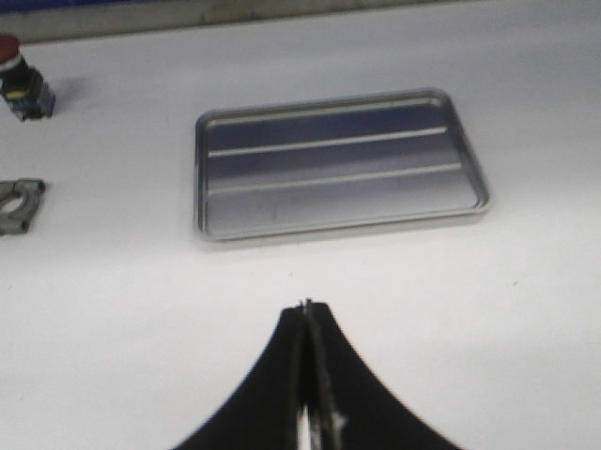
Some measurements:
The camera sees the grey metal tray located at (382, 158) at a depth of 399 mm.
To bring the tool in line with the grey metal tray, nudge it right.
